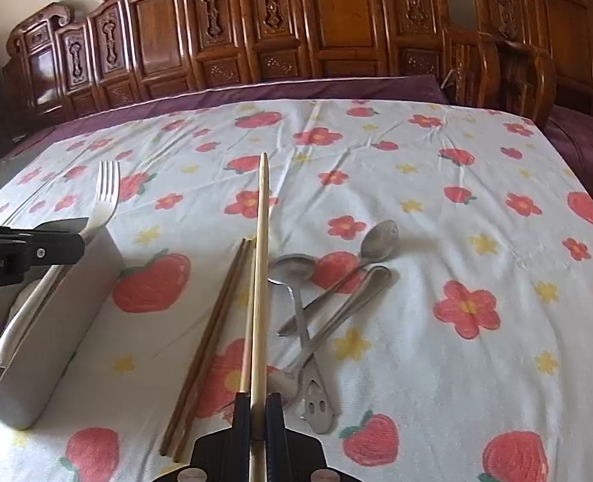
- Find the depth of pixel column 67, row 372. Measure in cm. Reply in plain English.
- Pixel column 67, row 372 appears at a camera distance of 24.7 centimetres.
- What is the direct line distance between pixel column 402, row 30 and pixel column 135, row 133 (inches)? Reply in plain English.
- The actual distance between pixel column 402, row 30 and pixel column 135, row 133 is close to 36.3 inches.
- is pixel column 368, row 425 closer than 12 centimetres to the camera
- Nope.
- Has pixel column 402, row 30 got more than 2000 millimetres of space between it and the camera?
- Nope.
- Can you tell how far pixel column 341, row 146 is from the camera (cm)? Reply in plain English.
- From the viewpoint of this photo, pixel column 341, row 146 is 48.6 centimetres away.
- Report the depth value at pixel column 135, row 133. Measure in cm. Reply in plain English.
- Looking through the camera, pixel column 135, row 133 is about 67.1 centimetres away.
